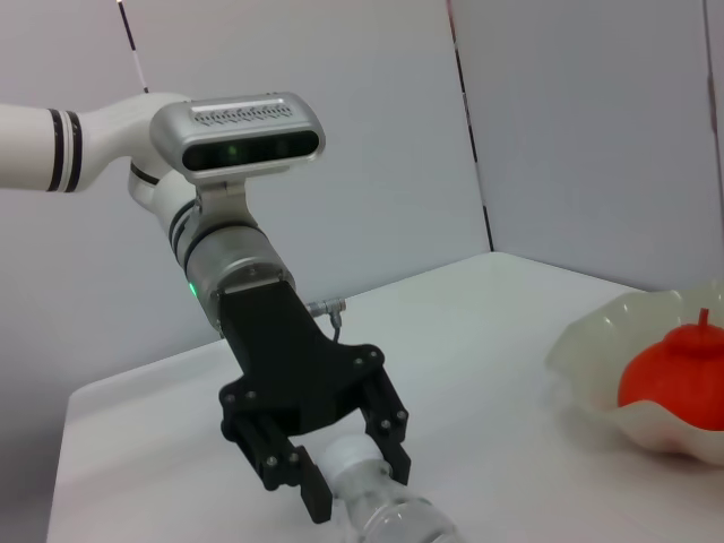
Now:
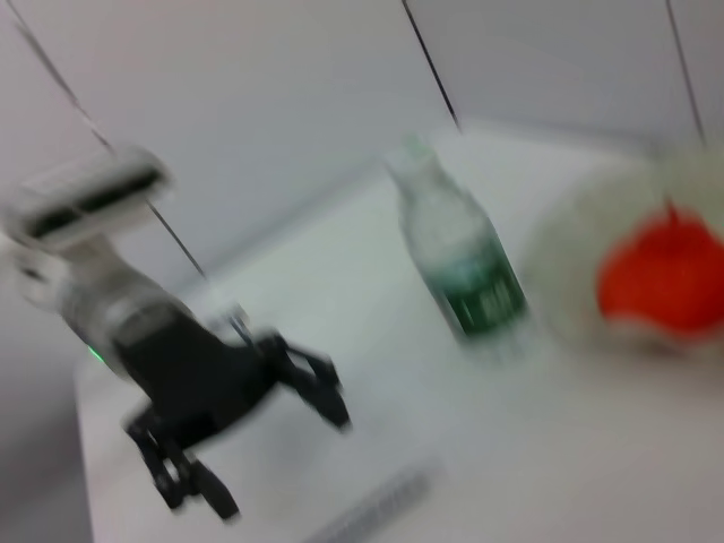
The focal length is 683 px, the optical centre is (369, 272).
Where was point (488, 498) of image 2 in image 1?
out of view
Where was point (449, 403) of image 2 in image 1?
[453, 465]
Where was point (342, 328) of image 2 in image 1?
hidden
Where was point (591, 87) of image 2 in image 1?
[633, 237]
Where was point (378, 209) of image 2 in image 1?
[409, 308]
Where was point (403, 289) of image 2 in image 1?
[422, 370]
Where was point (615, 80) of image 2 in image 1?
[658, 232]
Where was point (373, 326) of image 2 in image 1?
hidden
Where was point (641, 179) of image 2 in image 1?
[674, 306]
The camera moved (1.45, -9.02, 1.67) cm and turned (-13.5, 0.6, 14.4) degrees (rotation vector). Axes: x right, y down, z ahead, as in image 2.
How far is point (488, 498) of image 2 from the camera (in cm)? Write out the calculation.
In image 1: out of view, so can't triangulate
Depth by eye ≈ 40.4 cm
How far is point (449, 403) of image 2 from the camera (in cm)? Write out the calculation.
In image 1: (453, 465)
Lens distortion: small
Corrected for the turn = (453, 465) rotated by (13.5, -0.6, -14.4) degrees = (467, 276)
Parallax in y = 276 - 403 = -127 px
Pixels from centre = 276 - 272 = 4 px
Depth = (focal length × move down - pixels from centre × move ahead) / parallax = (683 × (-9.02) - 4 × 1.67) / (-127) = (-6160.66 - 6.68) / (-127) = -6167.34 / (-127) = 48.6 cm
